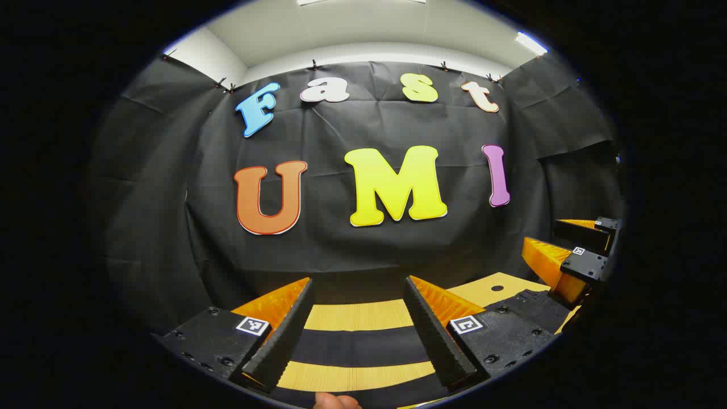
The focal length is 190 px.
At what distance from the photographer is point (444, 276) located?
1.829ft

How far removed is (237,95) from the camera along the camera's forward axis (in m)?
0.64

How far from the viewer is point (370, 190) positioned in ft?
1.84

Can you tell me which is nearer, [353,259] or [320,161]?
[353,259]

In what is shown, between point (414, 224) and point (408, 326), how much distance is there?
350 mm

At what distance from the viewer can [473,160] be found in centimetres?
58.4

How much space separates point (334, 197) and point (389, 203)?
0.17 m

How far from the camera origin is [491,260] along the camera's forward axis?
54.9 centimetres

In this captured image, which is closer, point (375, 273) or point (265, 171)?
point (375, 273)

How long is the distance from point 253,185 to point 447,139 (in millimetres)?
756

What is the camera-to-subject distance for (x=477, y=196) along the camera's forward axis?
562 millimetres

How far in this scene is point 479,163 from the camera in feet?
1.90

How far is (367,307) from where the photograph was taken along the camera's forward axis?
522 mm

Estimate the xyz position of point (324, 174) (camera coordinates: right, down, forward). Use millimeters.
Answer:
(-126, -124, 581)

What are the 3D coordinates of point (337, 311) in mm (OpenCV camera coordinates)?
(-83, 389, 505)

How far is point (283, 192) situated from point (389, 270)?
0.45m
